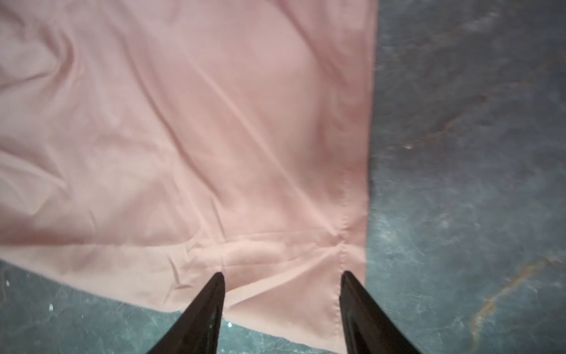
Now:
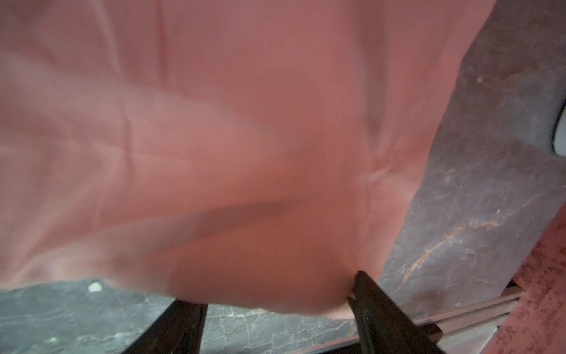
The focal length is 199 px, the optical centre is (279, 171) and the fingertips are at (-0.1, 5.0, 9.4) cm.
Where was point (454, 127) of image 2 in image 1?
[411, 185]
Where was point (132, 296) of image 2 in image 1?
[243, 331]
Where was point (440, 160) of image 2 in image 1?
[417, 212]
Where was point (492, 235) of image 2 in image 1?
out of view
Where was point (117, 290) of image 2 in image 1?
[237, 326]
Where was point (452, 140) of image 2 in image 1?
[418, 194]
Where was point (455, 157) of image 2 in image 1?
[437, 204]
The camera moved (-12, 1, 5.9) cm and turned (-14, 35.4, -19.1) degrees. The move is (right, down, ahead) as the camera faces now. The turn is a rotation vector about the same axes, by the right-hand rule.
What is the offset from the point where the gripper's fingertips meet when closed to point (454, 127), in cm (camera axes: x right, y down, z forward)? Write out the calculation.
Match in image 1: (411, 185)
Lens distortion: small
Corrected for the turn = (411, 185) rotated by (14, -35.4, 19.1) degrees = (272, 154)
Disparity in x = 272 - 454 = -182 px
Pixels from centre = 272 - 279 = -7 px
Depth = (focal length * move right - pixels from centre * move ahead) / disparity = (199 * (-12) - (-7) * 5.9) / (-182) = (-2388 - (-41.3)) / (-182) = -2346.7 / (-182) = 12.9 cm
Right of the camera ~ 11.4 cm
Down from the camera ~ -2.7 cm
Offset = (right, down, depth) - fingertips = (11.4, -2.7, 12.9) - (-0.1, 5.0, 9.4) = (11.5, -7.7, 3.5) cm
Between the fingers? no
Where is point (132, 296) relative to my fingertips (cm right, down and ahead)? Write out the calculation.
Match in image 1: (243, 331)
Lens distortion: small
Corrected for the turn = (243, 331) rotated by (14, -35.4, 19.1) degrees = (33, 267)
Disparity in x = 33 - 132 = -99 px
Pixels from centre = 33 - 279 = -246 px
Depth = (focal length * move right - pixels from centre * move ahead) / disparity = (199 * (-12) - (-246) * 5.9) / (-99) = (-2388 - (-1451.4)) / (-99) = -936.6 / (-99) = 9.5 cm
Right of the camera ~ -7.0 cm
Down from the camera ~ 5.6 cm
Offset = (right, down, depth) - fingertips = (-7.0, 5.6, 9.5) - (-0.1, 5.0, 9.4) = (-6.9, 0.6, 0.1) cm
Between the fingers? no
